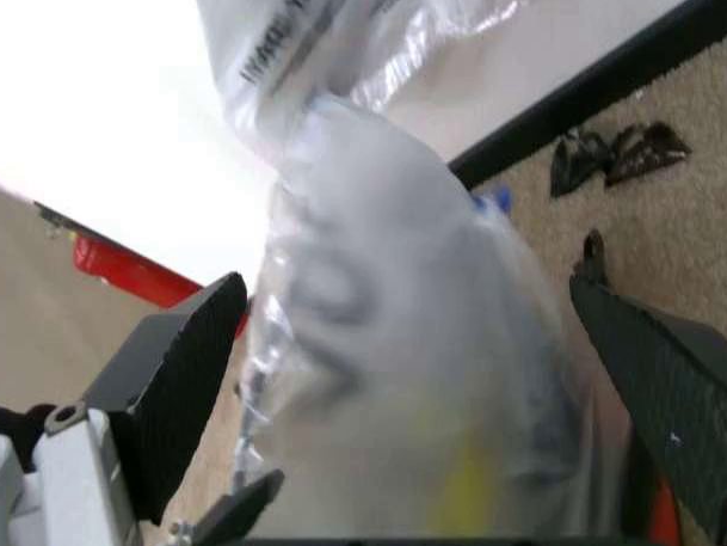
Find the depth of the spot at pixel 533,228. Use a full sentence.
Answer: The spot at pixel 533,228 is at a depth of 45.7cm.
Which is closer to where the photo was taken from, the spot at pixel 543,128 or the spot at pixel 623,40? Use a full sentence.
Answer: In the comparison between the spot at pixel 543,128 and the spot at pixel 623,40, the closer to the camera is the spot at pixel 623,40.
What is the direct line distance between the spot at pixel 562,265 and the spot at pixel 80,32? Use a full sentence.
Answer: Taking depth into account, the spot at pixel 562,265 and the spot at pixel 80,32 are 60.3cm apart.
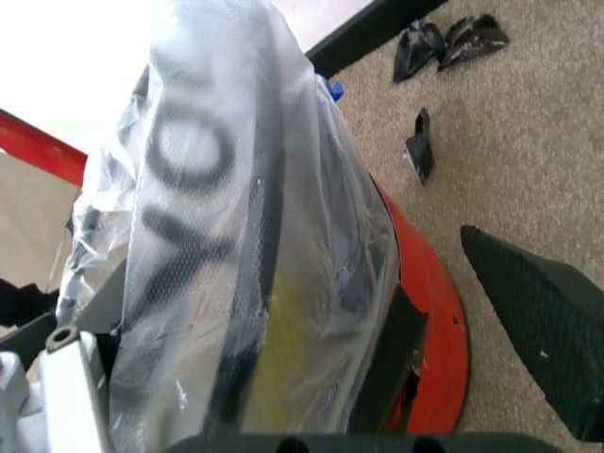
Find the depth of the spot at pixel 597,169. Use a full sentence.
Answer: The spot at pixel 597,169 is at a depth of 24.4cm.
Which is closer to where the photo was taken from, the spot at pixel 401,80 or the spot at pixel 480,383? Use a full sentence.
Answer: In the comparison between the spot at pixel 401,80 and the spot at pixel 480,383, the closer to the camera is the spot at pixel 480,383.
What is the direct line distance between the spot at pixel 480,383 and the spot at pixel 578,117? Use a full sentence.
Answer: Taking depth into account, the spot at pixel 480,383 and the spot at pixel 578,117 are 19.2cm apart.
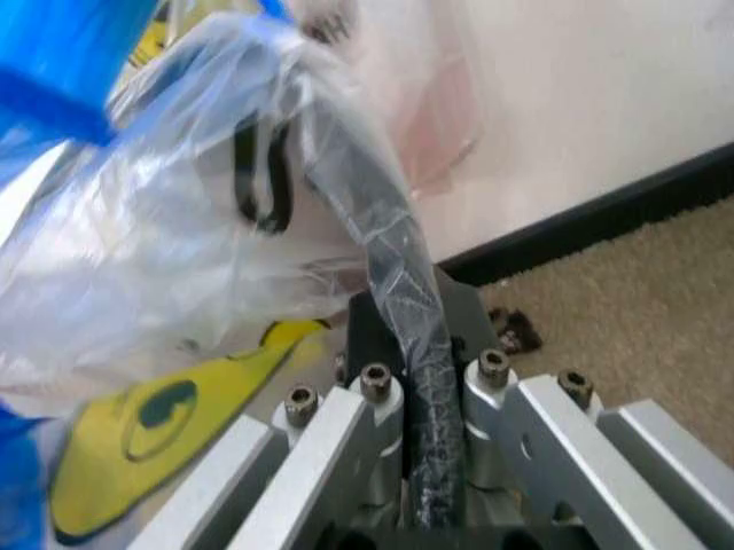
Find the depth of the spot at pixel 203,46. Use a full sentence.
Answer: The spot at pixel 203,46 is at a depth of 13.0cm.
Which is closer to where the photo was taken from, the spot at pixel 608,323 or the spot at pixel 195,92? Use a full sentence.
Answer: In the comparison between the spot at pixel 608,323 and the spot at pixel 195,92, the closer to the camera is the spot at pixel 195,92.
What is the direct line distance between the spot at pixel 625,274 and the spot at pixel 203,46? Use a full sentence.
Answer: Taking depth into account, the spot at pixel 625,274 and the spot at pixel 203,46 are 42.1cm apart.
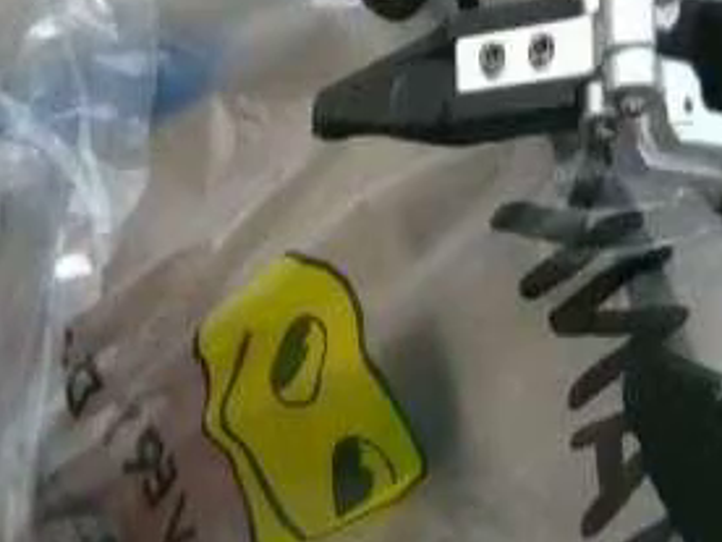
Find the depth of the spot at pixel 660,69. Use a full sentence.
Answer: The spot at pixel 660,69 is at a depth of 19.8cm.
What is the direct line distance between the spot at pixel 508,35 and the spot at pixel 660,69? Use a full sentence.
Answer: Taking depth into account, the spot at pixel 508,35 and the spot at pixel 660,69 are 3.2cm apart.
